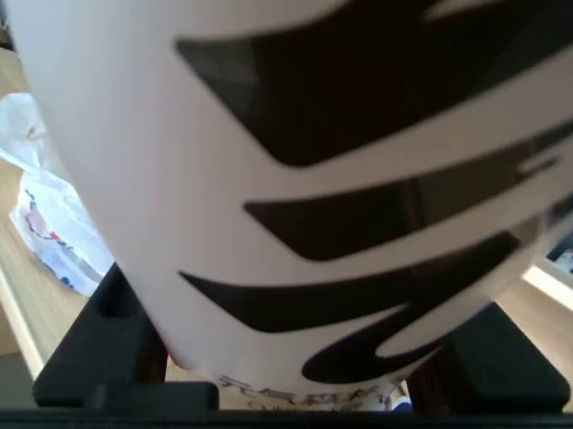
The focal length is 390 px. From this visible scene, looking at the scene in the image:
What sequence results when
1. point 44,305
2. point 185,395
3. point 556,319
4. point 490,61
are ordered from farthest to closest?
point 556,319 > point 44,305 > point 185,395 > point 490,61

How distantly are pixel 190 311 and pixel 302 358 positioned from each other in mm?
20

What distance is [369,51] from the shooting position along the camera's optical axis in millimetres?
34

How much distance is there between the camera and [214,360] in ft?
0.233

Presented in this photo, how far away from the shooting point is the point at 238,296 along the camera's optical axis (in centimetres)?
5.4

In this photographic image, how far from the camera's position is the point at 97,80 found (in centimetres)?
3.8

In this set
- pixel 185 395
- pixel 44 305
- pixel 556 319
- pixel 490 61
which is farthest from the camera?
pixel 556 319

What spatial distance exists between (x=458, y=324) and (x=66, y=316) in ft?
1.013

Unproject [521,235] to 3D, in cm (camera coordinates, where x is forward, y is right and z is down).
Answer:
(5.1, 2.9, 0.3)

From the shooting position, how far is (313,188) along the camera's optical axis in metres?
0.042

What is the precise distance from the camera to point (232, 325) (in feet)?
0.196

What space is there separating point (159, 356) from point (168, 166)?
56 millimetres

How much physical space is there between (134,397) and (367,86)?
59mm

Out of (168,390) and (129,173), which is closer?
(129,173)

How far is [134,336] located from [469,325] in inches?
2.64

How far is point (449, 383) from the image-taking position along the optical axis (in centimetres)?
7.5

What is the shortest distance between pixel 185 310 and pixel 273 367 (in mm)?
19

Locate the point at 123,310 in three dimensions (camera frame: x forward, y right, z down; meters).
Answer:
(0.081, -0.035, 0.021)

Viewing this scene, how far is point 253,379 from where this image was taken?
0.073 m

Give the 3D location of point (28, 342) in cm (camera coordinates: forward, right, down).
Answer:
(26.6, -18.8, 9.4)

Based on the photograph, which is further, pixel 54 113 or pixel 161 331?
pixel 161 331

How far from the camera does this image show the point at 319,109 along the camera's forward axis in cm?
3.7

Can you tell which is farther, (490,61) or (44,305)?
(44,305)
